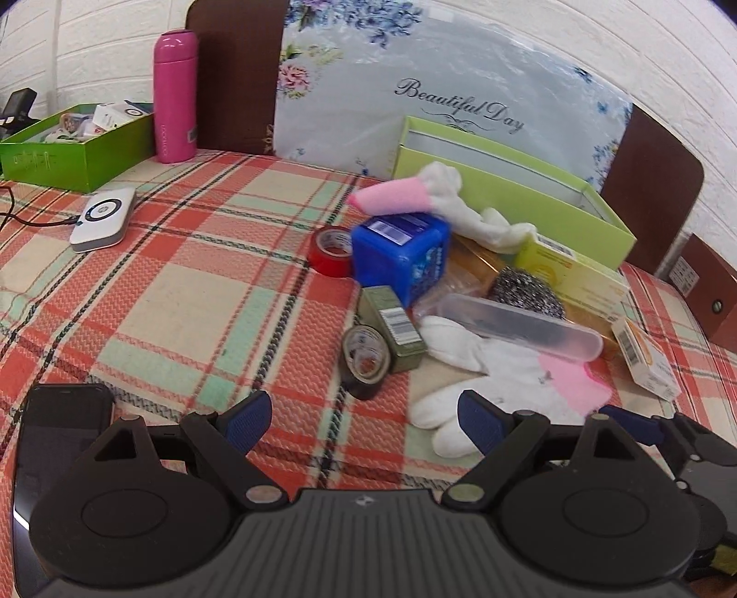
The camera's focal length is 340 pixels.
**To drag the black tape roll away from the pink bottle @ column 175, row 50, should I pull it rightward in the picture?**
yes

**If the gripper drifted off the pink bottle @ column 175, row 50 and ended up over the black tape roll, which way did it drift, right or left?**
right

**A graduated filter darkens the photo progressively toward its bottom edge. Which of the black tape roll or the pink bottle @ column 175, row 50 gets darkened more?**
the black tape roll

